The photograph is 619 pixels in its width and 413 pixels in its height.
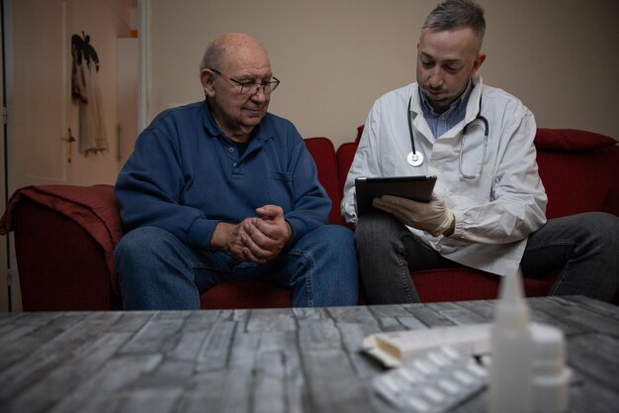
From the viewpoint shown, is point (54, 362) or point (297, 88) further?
point (297, 88)

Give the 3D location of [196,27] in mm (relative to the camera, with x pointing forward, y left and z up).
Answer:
(2352, 541, 855)

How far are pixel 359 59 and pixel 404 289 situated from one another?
138cm

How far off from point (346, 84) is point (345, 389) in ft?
6.69

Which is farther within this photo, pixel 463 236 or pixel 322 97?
pixel 322 97

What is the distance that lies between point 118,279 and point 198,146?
0.50 metres

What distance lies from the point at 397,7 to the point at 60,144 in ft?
7.88

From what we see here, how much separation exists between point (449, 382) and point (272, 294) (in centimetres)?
96

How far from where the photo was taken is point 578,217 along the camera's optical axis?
1484 mm

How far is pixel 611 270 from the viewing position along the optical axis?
1.42 m

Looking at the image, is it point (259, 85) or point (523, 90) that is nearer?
point (259, 85)

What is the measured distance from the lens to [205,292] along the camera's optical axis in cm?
142

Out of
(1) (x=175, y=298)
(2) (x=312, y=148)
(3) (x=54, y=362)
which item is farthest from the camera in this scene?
(2) (x=312, y=148)

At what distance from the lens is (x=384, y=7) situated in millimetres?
2406

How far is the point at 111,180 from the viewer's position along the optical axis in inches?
195

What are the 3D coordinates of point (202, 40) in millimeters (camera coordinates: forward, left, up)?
(2350, 512, 793)

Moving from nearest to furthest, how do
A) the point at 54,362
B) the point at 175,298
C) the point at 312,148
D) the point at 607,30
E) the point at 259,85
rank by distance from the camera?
the point at 54,362, the point at 175,298, the point at 259,85, the point at 312,148, the point at 607,30

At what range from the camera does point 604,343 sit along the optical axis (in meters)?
0.71

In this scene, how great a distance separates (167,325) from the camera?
796mm

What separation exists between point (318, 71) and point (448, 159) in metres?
0.99

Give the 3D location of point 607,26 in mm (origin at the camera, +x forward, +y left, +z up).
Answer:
(2498, -1513, 913)

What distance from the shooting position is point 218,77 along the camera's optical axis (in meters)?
1.64

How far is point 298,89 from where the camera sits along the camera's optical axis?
2.40 m
